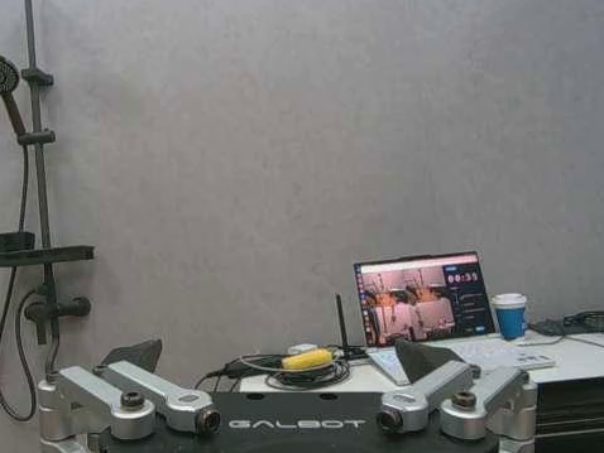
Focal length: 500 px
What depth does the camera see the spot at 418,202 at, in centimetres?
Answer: Close to 157.4 cm.
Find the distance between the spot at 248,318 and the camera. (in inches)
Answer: Roughly 59.7 in.
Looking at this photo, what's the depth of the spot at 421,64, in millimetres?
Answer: 1597 mm from the camera.
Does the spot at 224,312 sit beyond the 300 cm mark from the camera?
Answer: No.
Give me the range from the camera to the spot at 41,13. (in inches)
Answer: The camera is 60.0 in from the spot at 41,13.
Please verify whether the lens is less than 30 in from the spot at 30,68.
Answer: No.
